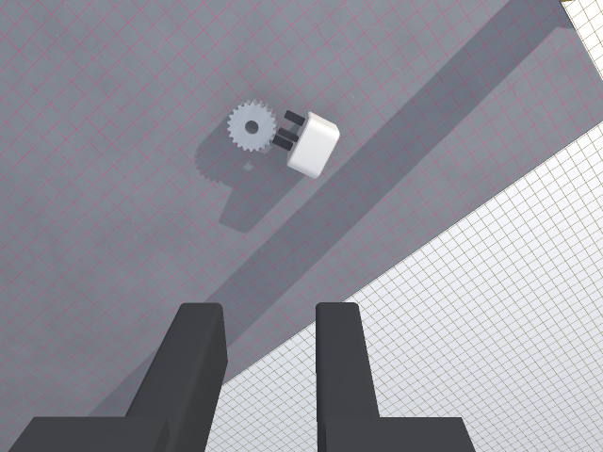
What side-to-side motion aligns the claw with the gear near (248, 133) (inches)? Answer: Roughly 1.5 in left.
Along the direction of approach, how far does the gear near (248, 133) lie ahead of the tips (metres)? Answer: Roughly 0.252 m.
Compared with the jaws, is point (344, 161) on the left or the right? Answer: Going by the photo, right.
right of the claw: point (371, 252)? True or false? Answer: true
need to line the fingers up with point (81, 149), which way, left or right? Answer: Left, no doubt.
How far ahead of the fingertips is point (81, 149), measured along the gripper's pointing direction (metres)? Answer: 0.270 m from the fingertips.
